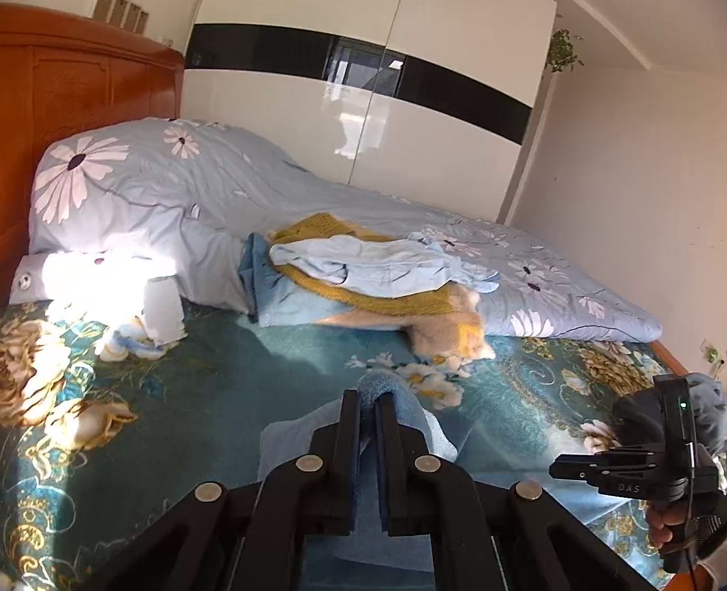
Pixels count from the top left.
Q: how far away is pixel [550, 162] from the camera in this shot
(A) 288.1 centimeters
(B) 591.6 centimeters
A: (A)
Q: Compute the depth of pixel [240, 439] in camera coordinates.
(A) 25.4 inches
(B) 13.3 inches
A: (B)
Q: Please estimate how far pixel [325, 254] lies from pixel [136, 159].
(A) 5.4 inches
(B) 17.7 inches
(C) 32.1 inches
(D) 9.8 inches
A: (B)
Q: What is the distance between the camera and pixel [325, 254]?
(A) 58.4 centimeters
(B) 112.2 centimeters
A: (A)
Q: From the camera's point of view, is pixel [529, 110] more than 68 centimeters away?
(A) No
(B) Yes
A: (B)
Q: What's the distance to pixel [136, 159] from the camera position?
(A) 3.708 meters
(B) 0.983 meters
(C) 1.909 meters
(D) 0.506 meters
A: (D)
